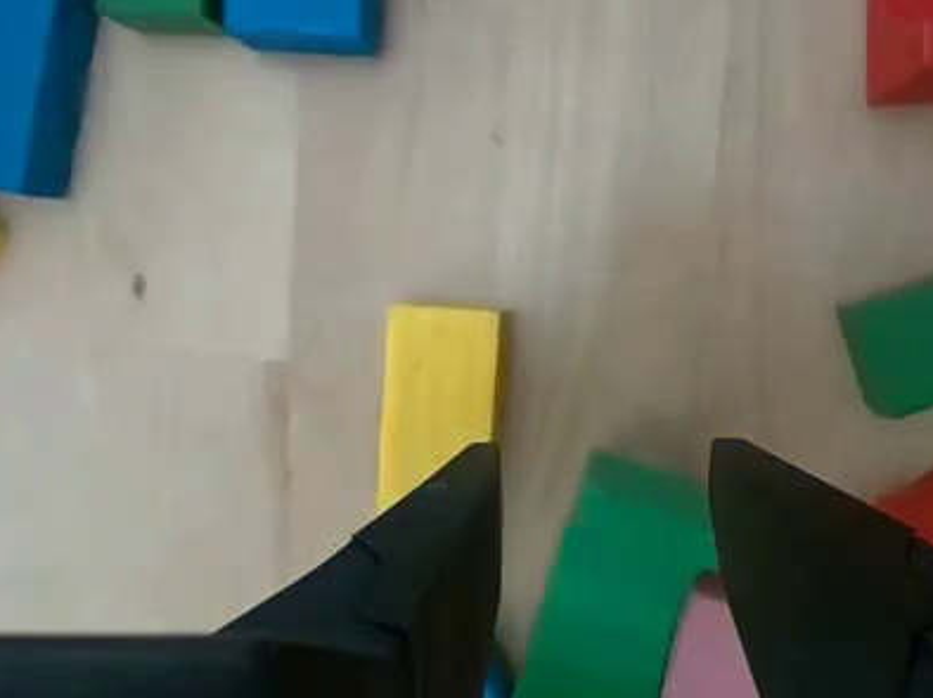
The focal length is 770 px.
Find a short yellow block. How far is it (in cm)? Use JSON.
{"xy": [439, 391], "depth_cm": 16.1}
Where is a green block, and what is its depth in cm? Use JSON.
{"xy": [614, 585], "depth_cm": 15.8}
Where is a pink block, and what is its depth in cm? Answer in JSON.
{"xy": [721, 680], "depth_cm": 17.7}
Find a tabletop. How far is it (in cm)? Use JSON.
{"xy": [668, 230], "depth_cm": 16.9}
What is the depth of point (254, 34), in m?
0.160
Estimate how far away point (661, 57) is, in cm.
16.5
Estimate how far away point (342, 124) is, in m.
0.172
